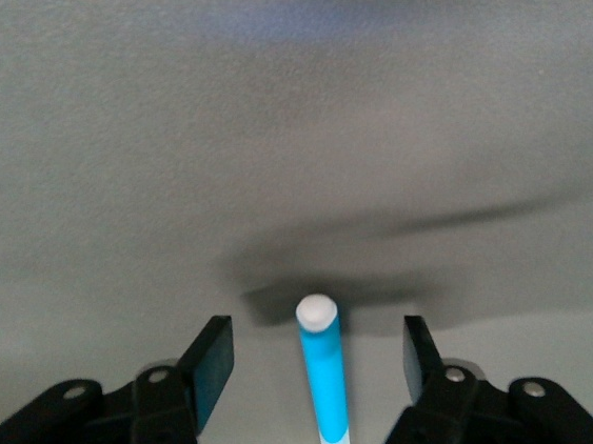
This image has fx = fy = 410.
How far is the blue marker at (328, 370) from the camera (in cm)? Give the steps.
True span ≈ 1.5 cm
Opposite edges: (308, 374), (345, 367)
Span in the image = √((345 − 308)² + (374 − 367)²) = 38 px
Distance = focal length × true span / span in the image = 410 × 1.5 / 38 = 16.2 cm
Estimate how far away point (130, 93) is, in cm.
10.6
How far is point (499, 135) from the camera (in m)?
0.110
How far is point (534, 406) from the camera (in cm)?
9.7
